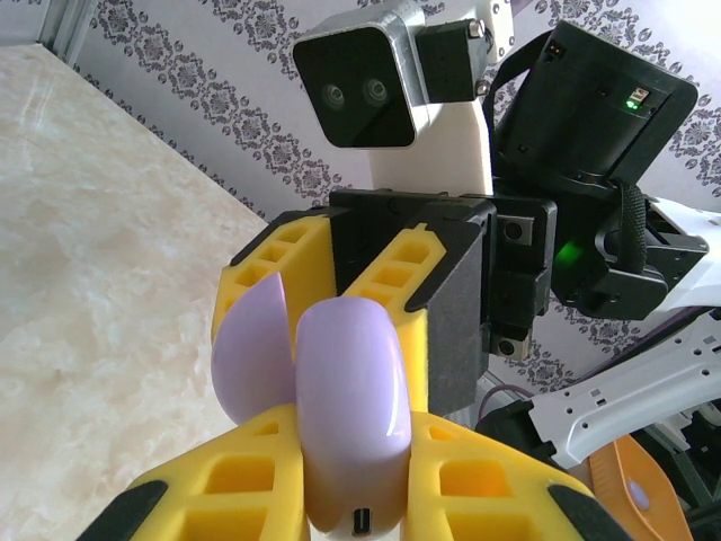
measured depth of point x=466, y=472 = 0.07 m.
point x=523, y=298 camera distance = 0.15 m.
lens-to-point x=185, y=94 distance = 0.67 m.
